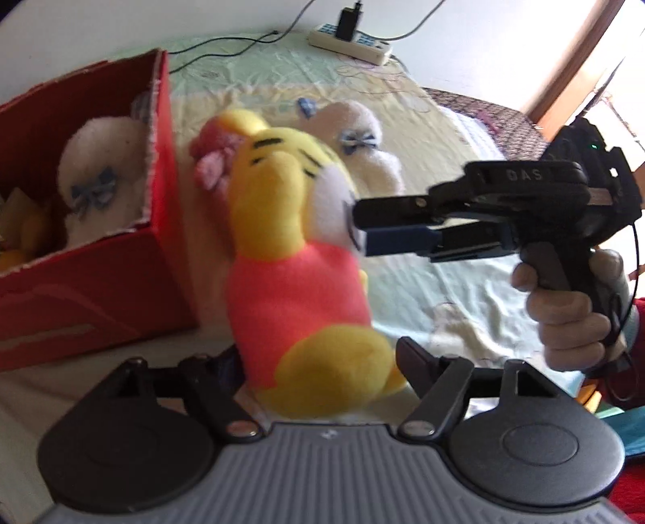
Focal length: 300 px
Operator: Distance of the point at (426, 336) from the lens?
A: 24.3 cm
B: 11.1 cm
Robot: A: 24.3 cm
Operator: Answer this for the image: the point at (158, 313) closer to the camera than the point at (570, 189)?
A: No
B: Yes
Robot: A: No
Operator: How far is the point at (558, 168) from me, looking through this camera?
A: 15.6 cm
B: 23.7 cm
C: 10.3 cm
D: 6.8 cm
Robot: C: 10.3 cm
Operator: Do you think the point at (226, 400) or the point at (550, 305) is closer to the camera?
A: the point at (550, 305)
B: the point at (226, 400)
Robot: B: the point at (226, 400)
